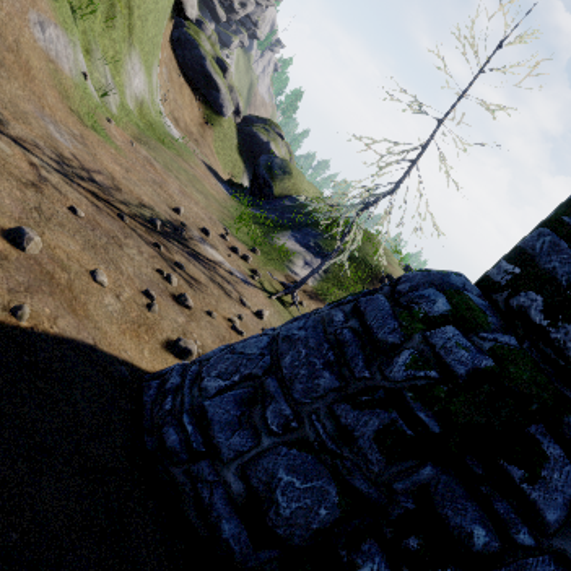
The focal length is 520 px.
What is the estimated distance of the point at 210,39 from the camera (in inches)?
1573

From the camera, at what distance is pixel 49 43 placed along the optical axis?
481 inches

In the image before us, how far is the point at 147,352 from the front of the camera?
608 cm

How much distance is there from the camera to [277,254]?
1638cm

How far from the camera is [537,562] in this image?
3.66 meters

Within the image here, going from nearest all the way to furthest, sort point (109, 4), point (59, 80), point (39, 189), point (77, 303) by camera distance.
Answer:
1. point (77, 303)
2. point (39, 189)
3. point (59, 80)
4. point (109, 4)

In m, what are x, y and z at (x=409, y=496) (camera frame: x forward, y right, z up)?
(4.13, 1.00, -1.69)

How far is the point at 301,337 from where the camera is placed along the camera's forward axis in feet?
15.3

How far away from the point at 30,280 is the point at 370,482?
11.7 ft

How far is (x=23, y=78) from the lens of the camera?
10422 millimetres

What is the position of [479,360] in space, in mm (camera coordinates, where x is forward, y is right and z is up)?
(4037, 1552, -598)

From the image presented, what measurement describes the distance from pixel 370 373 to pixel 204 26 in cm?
4109

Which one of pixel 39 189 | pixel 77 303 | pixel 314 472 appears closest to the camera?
pixel 314 472

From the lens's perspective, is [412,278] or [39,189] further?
[39,189]

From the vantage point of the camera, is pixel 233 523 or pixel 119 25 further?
pixel 119 25

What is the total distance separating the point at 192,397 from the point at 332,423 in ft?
4.32

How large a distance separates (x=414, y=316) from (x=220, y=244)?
30.1 feet

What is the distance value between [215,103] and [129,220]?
32741 millimetres

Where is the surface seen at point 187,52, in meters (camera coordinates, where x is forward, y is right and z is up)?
(37.51, -6.81, 16.59)

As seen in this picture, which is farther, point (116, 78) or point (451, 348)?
point (116, 78)

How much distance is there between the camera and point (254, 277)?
496 inches

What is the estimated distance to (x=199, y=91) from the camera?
38575 mm

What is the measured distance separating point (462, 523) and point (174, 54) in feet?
127
